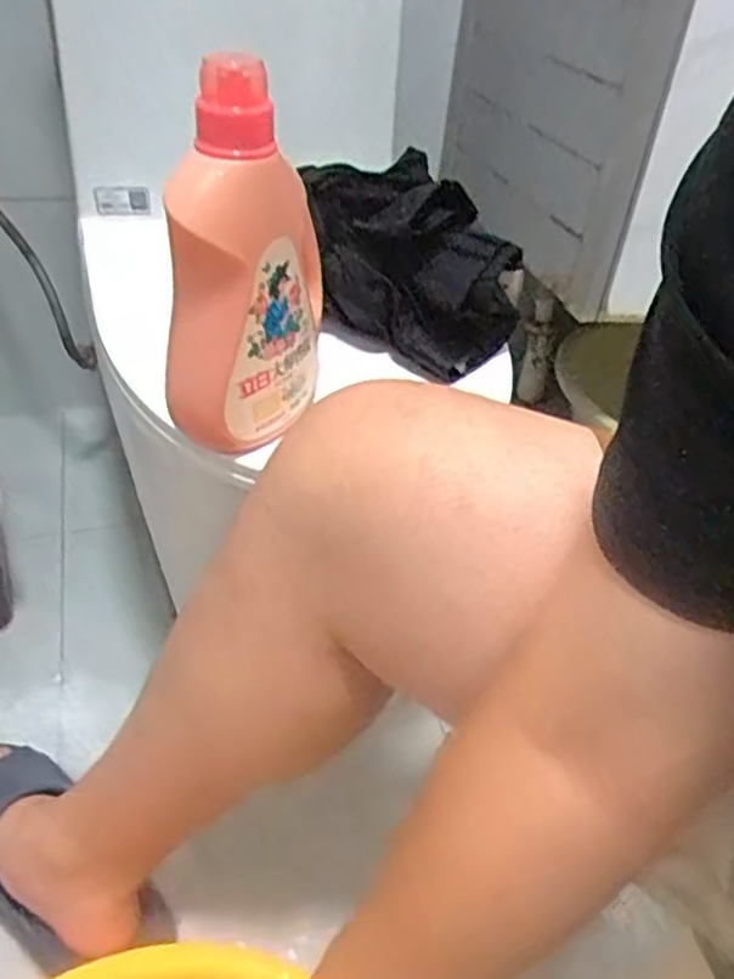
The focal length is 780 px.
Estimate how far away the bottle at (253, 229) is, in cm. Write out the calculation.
Edges: (232, 51), (237, 455)
Actual span ≈ 26.3 cm
Apparent span = √((237 - 232)² + (455 - 51)²) = 404 px
Depth = focal length × actual span / apparent span = 780 × 26.3 / 404 = 50.8 cm
